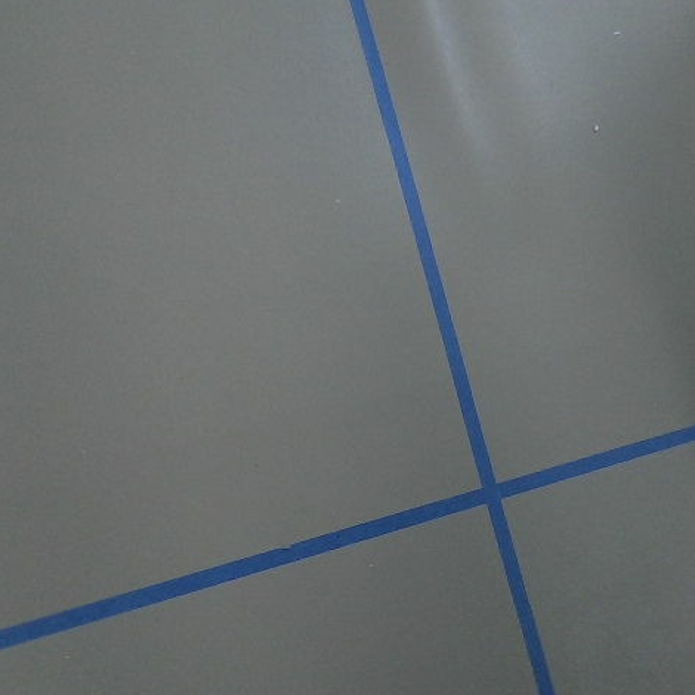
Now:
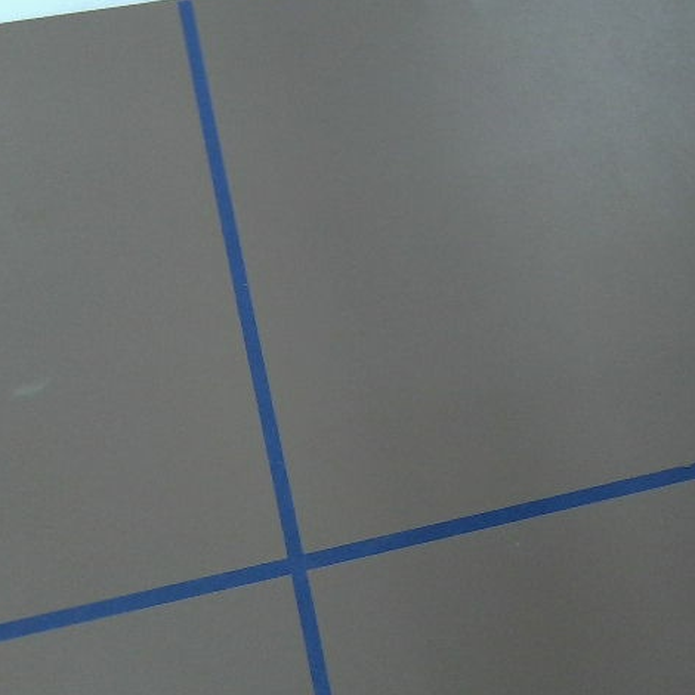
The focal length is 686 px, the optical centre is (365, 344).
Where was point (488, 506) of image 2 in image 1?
[39, 613]
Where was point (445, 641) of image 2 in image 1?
out of view
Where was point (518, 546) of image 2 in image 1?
[74, 658]
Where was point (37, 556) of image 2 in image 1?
out of view
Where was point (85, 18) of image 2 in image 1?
out of view
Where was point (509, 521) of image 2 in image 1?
[65, 629]
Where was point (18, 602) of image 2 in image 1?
out of view
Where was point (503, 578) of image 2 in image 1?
out of view
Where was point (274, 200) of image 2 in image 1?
out of view
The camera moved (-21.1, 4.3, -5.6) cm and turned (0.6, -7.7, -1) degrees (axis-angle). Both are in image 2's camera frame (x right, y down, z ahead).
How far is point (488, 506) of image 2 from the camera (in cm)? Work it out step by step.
Same point in image 1: (39, 613)
Lens distortion: small
Corrected for the turn = (39, 613) rotated by (-0.6, 7.7, 1) degrees = (140, 602)
Parallax in x = 140 - 488 = -348 px
Pixels from centre = 140 - 365 = -225 px
Depth = (focal length * move right - pixels from centre * move ahead) / parallax = (686 * (-21.1) - (-225) * (-5.6)) / (-348) = (-14474.6 - 1260) / (-348) = -15734.6 / (-348) = 45.2 cm
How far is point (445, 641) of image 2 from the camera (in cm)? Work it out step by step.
Same point in image 1: out of view, so can't triangulate
Depth ≈ 43.4 cm
